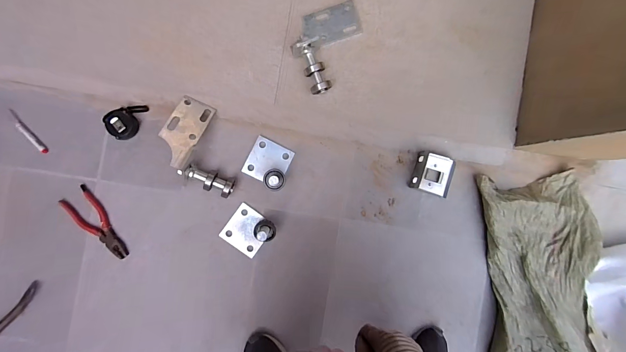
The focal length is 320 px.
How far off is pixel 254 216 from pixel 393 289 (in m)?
0.388

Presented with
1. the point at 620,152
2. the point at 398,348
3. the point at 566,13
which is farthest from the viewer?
the point at 620,152

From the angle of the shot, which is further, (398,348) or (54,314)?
(54,314)

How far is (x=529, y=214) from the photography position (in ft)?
2.573

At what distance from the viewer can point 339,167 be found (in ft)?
2.578

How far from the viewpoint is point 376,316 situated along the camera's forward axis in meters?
0.775

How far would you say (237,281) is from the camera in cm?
76.0

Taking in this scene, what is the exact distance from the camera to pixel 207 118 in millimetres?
732

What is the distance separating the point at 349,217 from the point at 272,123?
0.302m

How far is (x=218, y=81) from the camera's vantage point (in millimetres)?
741

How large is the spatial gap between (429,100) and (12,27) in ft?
3.206

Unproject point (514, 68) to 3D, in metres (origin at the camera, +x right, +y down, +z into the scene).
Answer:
(0.491, -0.261, 0.770)

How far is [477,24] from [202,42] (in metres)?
0.662

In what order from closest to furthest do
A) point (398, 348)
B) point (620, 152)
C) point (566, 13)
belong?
1. point (398, 348)
2. point (566, 13)
3. point (620, 152)

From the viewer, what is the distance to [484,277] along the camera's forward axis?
80.6cm

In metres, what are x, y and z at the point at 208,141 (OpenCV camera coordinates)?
(-0.246, -0.082, 0.747)

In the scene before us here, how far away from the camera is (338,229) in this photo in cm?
79.3

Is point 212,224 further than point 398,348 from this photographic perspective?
Yes

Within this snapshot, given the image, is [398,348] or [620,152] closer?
[398,348]

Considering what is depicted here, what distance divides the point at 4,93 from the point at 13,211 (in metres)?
0.266

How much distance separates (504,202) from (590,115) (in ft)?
0.827

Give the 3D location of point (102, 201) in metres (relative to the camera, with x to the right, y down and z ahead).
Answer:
(-0.490, 0.059, 0.736)

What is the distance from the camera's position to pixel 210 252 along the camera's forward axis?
0.755 meters
